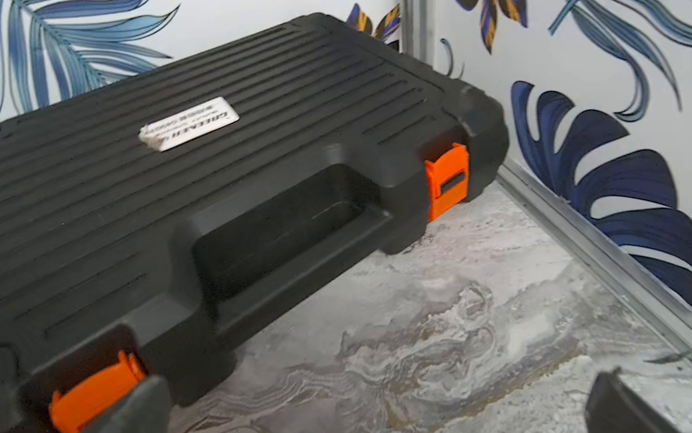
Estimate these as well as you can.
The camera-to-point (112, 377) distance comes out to 216 millimeters.
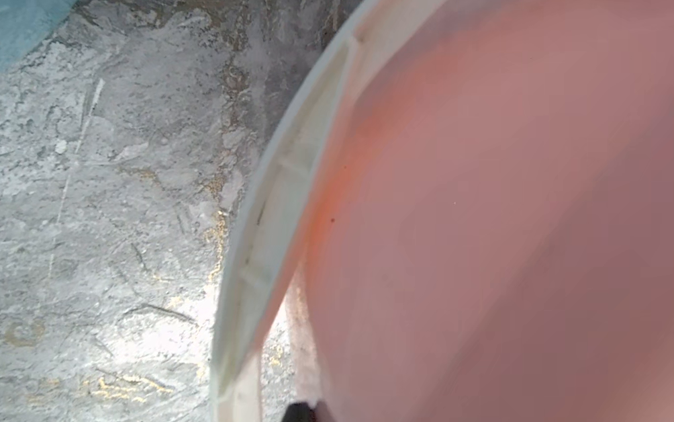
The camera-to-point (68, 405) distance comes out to 209 millimeters.
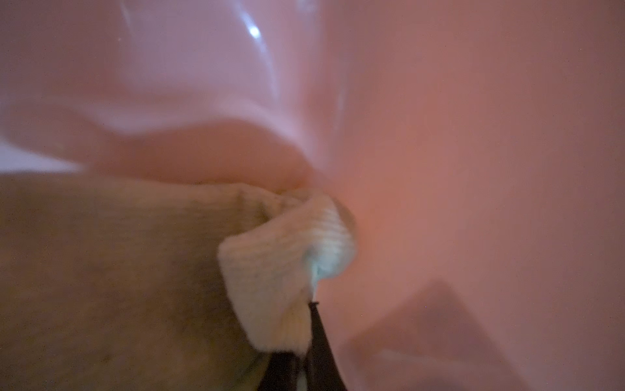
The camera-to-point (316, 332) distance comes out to 69 millimeters.
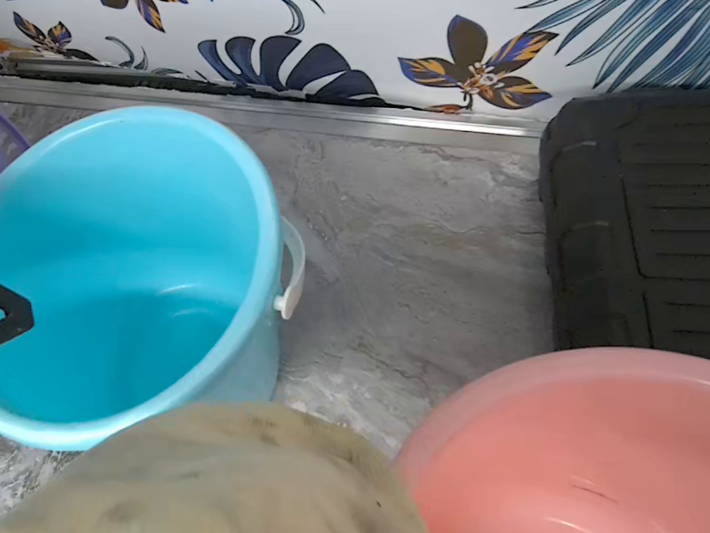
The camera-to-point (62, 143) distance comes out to 358 millimeters.
